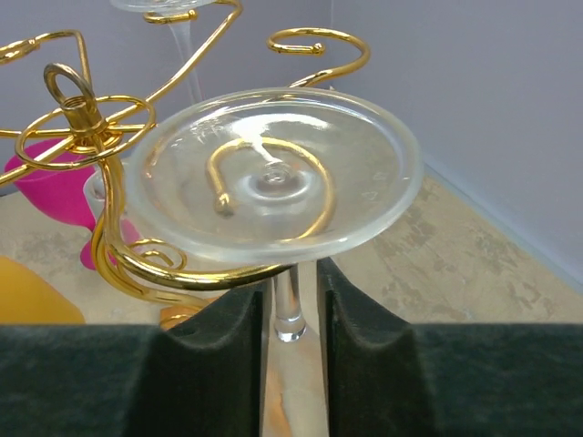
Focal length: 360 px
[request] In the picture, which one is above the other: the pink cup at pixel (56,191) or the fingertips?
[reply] The pink cup at pixel (56,191)
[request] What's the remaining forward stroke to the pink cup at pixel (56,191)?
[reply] 0.195 metres
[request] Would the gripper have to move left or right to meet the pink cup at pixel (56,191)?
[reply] Left
